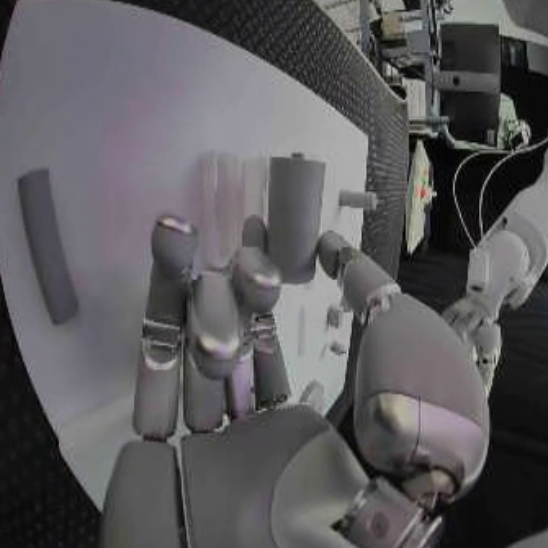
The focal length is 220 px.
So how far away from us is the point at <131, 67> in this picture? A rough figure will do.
approximately 8 centimetres

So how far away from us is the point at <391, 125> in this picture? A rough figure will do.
approximately 39 centimetres

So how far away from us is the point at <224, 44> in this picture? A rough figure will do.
approximately 11 centimetres

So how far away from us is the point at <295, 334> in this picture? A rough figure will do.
approximately 23 centimetres

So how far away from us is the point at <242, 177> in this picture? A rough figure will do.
approximately 15 centimetres

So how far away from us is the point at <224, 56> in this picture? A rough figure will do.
approximately 12 centimetres

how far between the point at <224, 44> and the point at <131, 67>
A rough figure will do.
approximately 6 centimetres

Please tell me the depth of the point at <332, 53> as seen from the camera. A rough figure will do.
approximately 20 centimetres

